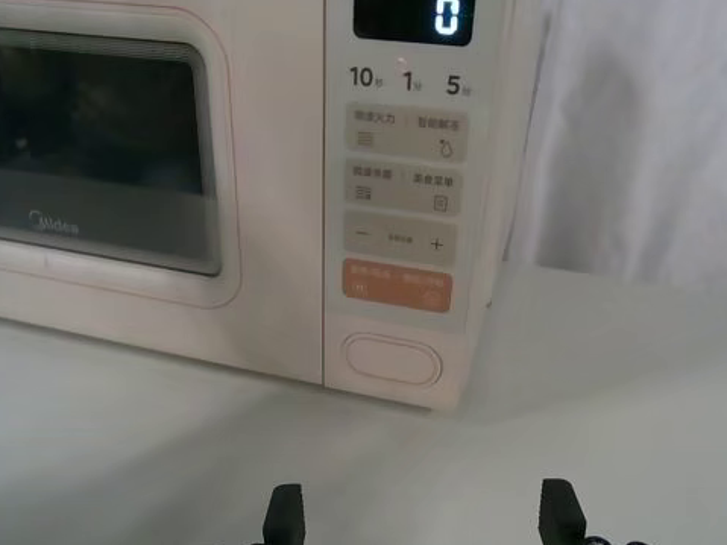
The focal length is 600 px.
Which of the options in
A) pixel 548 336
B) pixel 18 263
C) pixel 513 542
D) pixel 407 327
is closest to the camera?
pixel 513 542

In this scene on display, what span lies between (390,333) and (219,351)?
0.372ft

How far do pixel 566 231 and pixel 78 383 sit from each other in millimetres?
479

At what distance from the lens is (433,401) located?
33.7 centimetres

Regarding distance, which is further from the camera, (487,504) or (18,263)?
(18,263)

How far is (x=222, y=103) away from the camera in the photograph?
0.996 feet

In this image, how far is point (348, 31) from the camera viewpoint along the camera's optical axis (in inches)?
10.60

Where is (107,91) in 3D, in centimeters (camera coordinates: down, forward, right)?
(-9.4, 32.4, -13.4)

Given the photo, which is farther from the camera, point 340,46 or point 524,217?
point 524,217

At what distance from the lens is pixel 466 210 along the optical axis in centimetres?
28.7

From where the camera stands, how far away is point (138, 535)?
271 millimetres

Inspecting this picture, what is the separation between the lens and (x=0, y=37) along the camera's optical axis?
1.067ft

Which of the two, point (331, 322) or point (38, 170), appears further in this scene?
point (38, 170)

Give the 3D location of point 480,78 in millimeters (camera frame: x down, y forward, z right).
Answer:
(-84, 261, 51)

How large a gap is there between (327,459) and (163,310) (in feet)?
0.453

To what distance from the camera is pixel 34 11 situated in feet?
1.020

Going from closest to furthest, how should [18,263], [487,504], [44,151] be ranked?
[487,504] < [44,151] < [18,263]

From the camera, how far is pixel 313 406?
14.12 inches

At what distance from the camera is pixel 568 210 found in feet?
2.023

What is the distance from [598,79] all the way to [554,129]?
6.0cm

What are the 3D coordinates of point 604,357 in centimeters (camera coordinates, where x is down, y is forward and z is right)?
(6.1, 41.7, 17.3)

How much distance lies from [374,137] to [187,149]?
0.106m
